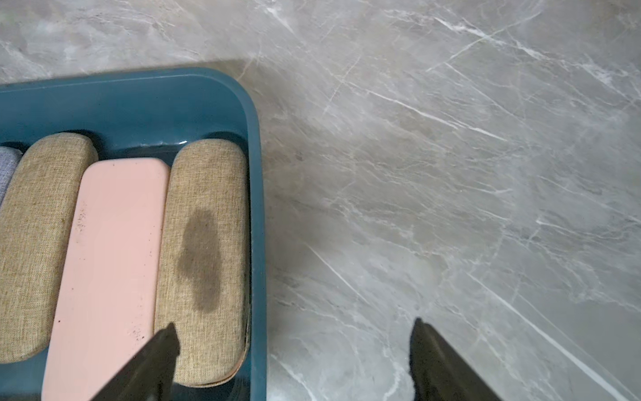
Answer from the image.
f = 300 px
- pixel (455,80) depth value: 29.2 cm
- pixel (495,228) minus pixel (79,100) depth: 4.8 cm
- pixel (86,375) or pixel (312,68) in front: pixel (86,375)
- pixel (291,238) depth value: 24.7 cm
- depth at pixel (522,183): 26.7 cm
